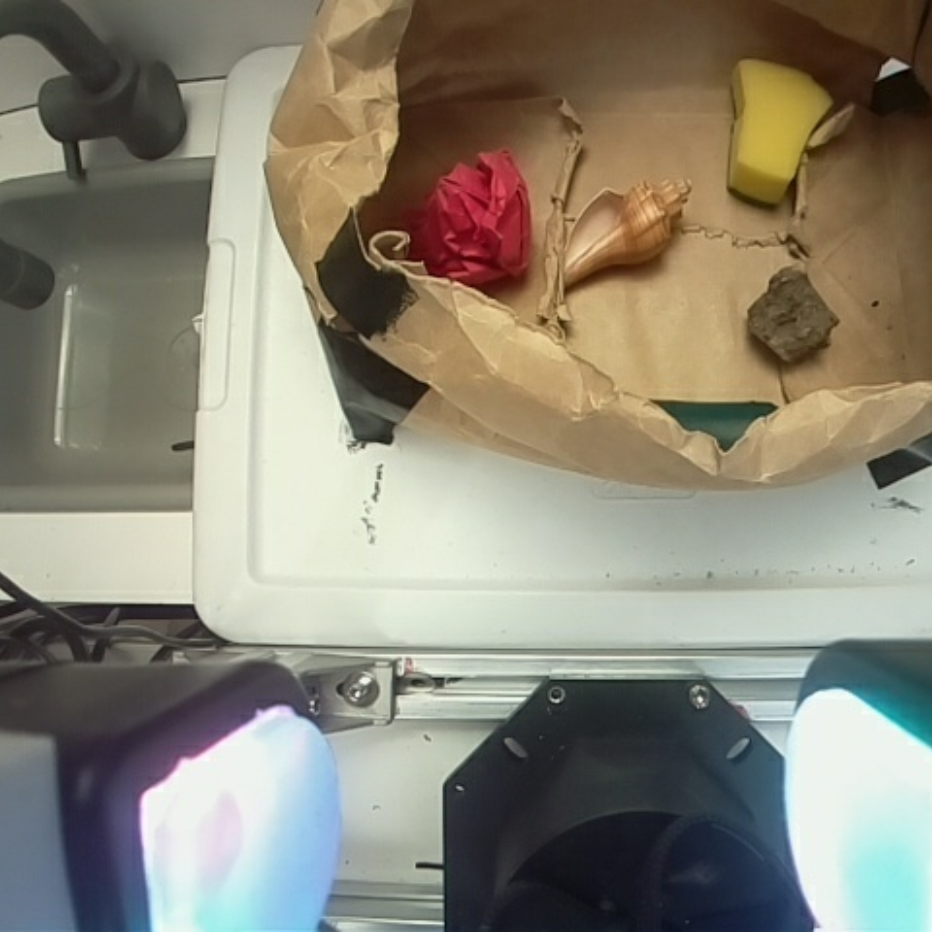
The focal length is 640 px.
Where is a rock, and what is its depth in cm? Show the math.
Position in the image: (791, 315)
Endpoints: (766, 292), (822, 348)
Size in the image = √((822 - 766)² + (348 - 292)²) = 79 px
Actual size ≈ 3.5 cm
Distance from the camera = focal length · actual size / size in the image = 640 · 3.5 / 79 = 28.4 cm
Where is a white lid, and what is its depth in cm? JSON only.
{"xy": [626, 565], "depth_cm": 29.0}
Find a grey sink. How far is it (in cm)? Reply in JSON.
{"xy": [63, 369], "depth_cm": 36.3}
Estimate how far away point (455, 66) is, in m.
0.298
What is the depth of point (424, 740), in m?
0.294
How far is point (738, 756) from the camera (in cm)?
25.9
